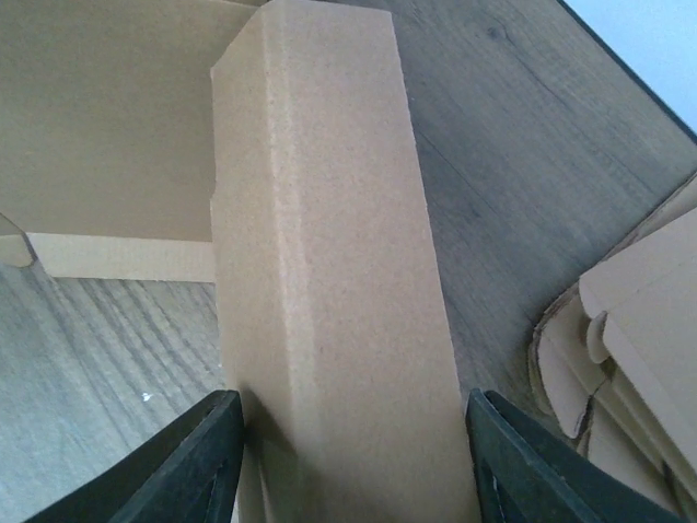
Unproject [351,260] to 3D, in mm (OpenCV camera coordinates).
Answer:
(1, 0, 88)

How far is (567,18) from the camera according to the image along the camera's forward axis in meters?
0.424

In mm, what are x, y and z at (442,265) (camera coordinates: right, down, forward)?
(70, 3, 317)

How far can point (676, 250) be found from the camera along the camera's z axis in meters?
0.325

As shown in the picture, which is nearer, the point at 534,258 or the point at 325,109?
the point at 325,109

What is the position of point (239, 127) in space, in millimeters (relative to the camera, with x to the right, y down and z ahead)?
(-28, -34, 108)

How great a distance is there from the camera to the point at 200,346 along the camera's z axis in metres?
0.272

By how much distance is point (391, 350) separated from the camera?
86mm

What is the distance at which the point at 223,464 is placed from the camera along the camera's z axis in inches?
3.25

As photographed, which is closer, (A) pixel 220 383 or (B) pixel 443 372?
(B) pixel 443 372

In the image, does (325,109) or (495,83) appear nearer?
(325,109)

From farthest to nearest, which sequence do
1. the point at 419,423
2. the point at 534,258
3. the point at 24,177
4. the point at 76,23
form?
the point at 534,258 > the point at 24,177 > the point at 76,23 > the point at 419,423

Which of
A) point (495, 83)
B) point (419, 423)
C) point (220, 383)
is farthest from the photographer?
point (495, 83)

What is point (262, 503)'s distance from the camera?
0.087m

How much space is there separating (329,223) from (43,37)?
9.5cm

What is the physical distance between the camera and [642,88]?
0.437m

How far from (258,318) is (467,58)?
374 millimetres

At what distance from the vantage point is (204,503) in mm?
78

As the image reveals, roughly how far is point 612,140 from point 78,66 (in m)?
0.415

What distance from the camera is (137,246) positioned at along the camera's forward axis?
10.65 inches

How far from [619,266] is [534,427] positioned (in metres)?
0.295

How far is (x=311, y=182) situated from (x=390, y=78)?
38mm
